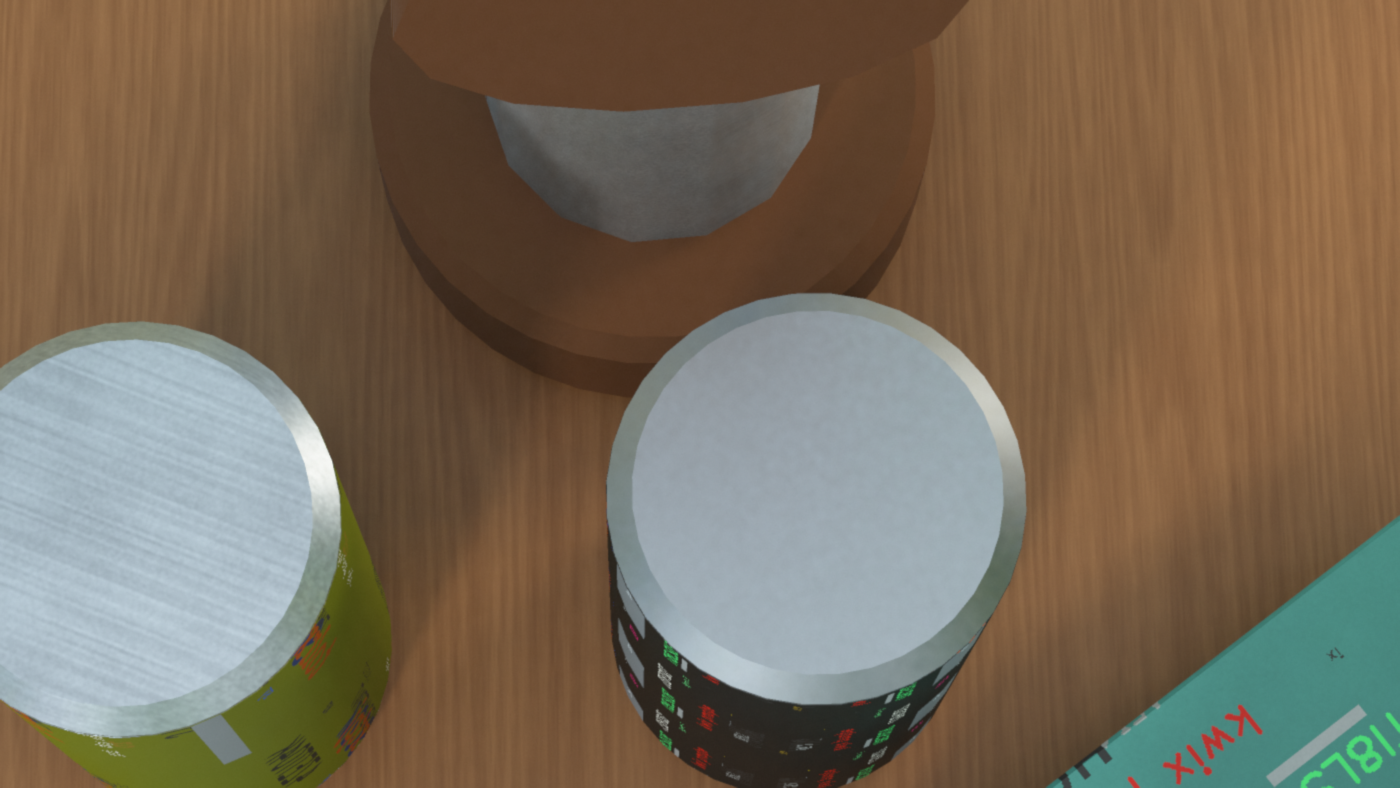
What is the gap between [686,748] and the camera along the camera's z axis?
0.617 metres

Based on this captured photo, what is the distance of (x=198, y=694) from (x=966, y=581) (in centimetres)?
11.9

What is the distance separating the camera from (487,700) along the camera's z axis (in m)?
0.643

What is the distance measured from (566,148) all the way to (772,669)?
0.368 ft

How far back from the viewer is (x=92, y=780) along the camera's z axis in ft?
2.092

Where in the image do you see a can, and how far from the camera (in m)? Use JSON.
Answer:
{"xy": [180, 566], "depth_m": 0.524}

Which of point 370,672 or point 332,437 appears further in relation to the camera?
point 332,437

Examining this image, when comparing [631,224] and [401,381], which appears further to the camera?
[401,381]

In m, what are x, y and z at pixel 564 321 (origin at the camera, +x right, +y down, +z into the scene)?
(-0.025, -0.013, 0.624)

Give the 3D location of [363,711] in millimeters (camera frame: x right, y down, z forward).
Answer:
(-61, 58, 619)

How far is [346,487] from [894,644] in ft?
0.535

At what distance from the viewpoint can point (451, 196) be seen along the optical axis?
2.066 feet

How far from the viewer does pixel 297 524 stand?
20.70 inches

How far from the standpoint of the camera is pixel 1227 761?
0.596 metres

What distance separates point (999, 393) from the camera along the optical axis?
0.659 metres

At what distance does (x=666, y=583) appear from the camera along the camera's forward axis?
20.66 inches

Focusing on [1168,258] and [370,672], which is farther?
[1168,258]

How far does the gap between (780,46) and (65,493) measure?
0.133 meters
